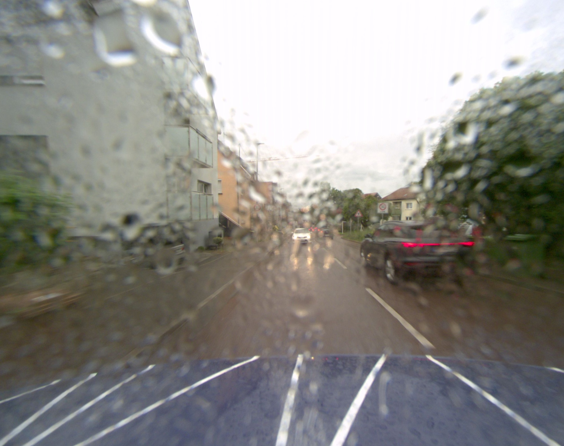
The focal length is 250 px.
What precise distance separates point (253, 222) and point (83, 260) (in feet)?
76.3

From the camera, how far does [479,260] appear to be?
4.37 meters

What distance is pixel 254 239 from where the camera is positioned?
2637 cm

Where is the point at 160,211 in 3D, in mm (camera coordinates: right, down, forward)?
(-4949, -459, 10713)

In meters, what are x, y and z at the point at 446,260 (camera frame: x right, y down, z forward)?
(3.10, 0.70, 4.41)

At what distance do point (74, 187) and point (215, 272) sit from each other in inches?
188

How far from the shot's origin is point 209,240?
1529cm

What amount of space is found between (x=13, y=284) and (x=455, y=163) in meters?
10.1

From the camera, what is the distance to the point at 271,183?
5044 cm

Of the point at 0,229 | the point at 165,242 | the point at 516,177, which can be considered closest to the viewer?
the point at 0,229

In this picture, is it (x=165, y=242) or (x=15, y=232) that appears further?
(x=165, y=242)

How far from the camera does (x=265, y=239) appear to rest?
26793 mm

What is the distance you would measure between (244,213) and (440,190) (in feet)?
68.3

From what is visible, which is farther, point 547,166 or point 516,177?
point 516,177

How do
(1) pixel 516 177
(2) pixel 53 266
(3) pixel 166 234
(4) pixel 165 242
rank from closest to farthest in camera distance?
(2) pixel 53 266 → (1) pixel 516 177 → (4) pixel 165 242 → (3) pixel 166 234

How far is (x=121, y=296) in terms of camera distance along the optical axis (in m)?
5.95

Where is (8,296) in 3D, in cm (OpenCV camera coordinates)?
(-358, 97, 355)

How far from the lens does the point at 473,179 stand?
22.4 ft

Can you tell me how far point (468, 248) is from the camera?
4.39 metres

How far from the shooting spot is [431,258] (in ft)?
14.8

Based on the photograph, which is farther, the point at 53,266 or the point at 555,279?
the point at 555,279

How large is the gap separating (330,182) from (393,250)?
63.3 meters

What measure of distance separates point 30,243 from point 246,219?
2337 centimetres
